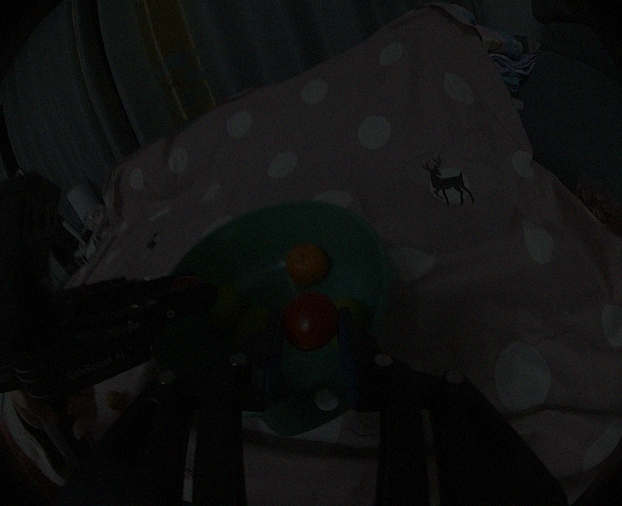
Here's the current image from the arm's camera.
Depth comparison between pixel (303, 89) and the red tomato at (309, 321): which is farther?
Pixel (303, 89) lies farther out.

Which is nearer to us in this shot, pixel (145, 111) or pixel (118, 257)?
Should be pixel (118, 257).

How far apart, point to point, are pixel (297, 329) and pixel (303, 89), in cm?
Somewhere around 54 cm.

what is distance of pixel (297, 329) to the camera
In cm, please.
Close to 11 cm.

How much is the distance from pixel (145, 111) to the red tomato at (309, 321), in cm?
I'd say 122 cm.

